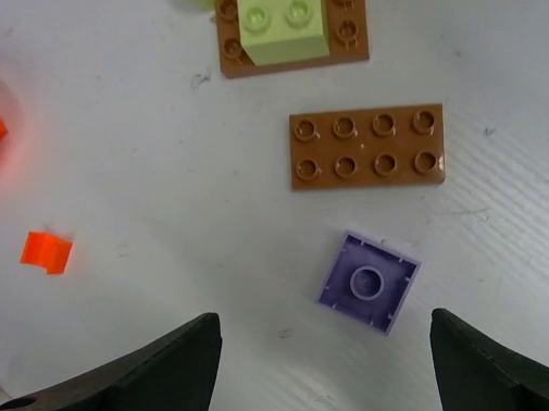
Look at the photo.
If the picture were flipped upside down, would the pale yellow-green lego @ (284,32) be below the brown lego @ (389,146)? yes
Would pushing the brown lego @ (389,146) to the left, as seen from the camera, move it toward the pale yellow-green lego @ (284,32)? yes
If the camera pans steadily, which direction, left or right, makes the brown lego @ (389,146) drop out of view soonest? left
